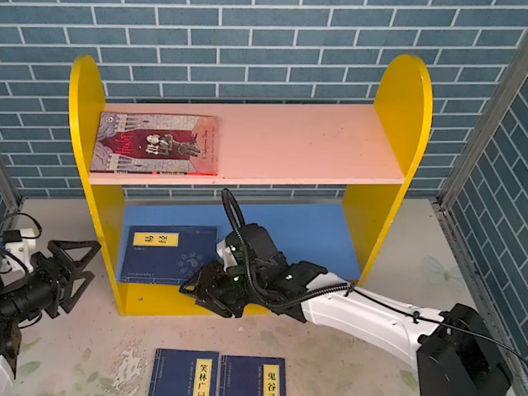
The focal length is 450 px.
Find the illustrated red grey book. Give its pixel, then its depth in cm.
(159, 144), 74.1 cm
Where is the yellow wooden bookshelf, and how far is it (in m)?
(155, 176), 0.701 m
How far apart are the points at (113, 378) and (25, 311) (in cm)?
33.2
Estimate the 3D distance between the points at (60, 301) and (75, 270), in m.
0.064
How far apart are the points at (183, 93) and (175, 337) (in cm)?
54.8
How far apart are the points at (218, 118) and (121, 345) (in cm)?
51.1
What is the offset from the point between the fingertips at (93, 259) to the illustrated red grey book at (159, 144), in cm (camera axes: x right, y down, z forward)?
11.1, -18.7, -1.6
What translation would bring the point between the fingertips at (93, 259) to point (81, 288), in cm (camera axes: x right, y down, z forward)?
-2.0, 5.0, 0.2
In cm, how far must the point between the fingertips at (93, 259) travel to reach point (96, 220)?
6.6
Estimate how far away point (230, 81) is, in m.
1.018
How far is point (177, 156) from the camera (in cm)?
72.4
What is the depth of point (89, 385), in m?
0.916
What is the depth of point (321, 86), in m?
1.027
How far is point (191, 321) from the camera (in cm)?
100.7
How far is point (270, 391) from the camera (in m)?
0.889
